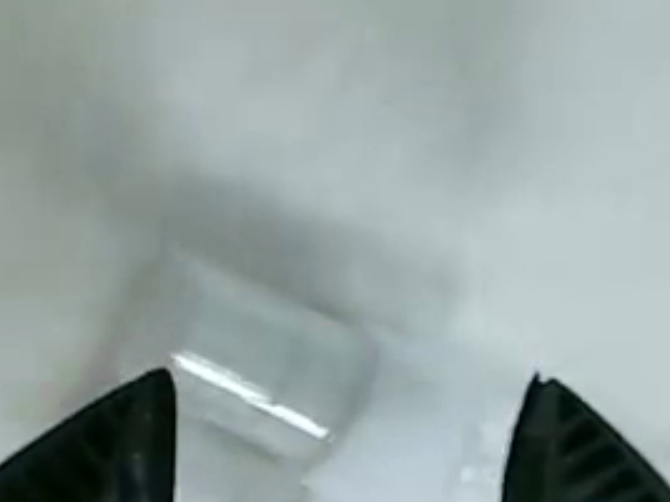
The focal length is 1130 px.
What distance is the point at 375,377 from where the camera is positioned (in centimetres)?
17.2

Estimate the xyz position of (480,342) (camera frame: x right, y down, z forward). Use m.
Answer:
(0.022, 0.014, 0.176)

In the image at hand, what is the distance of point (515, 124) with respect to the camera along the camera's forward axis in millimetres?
169

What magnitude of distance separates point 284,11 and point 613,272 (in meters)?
0.066

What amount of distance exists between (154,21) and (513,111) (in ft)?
0.176

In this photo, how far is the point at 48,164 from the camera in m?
0.156

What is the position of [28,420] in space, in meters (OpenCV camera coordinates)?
(-0.046, 0.025, 0.166)

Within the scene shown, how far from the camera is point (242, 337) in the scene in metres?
0.164

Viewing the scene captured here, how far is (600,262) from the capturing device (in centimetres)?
17.9

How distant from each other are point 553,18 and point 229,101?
4.8 centimetres

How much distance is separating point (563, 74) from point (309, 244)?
0.044 metres

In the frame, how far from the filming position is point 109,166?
0.158 meters

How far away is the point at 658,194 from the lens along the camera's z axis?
0.582ft

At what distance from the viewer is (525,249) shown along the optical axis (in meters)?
0.175

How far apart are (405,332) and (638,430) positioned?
46 mm

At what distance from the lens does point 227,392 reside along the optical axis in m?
0.165

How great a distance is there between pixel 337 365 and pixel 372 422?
0.043 feet

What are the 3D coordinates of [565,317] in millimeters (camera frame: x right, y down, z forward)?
(36, 11, 180)
